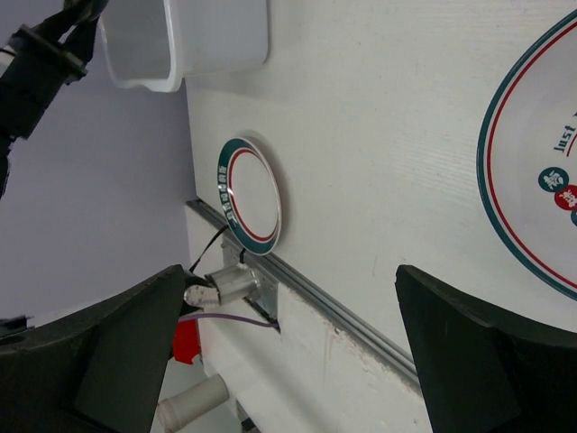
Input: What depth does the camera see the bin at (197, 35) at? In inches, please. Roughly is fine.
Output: 15 in
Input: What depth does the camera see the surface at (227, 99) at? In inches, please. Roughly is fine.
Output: 24 in
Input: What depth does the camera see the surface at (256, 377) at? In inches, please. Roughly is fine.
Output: 32 in
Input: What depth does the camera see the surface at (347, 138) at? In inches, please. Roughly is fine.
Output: 16 in
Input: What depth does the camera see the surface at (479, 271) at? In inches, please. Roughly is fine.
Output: 13 in
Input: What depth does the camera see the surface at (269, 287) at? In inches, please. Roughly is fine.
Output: 25 in
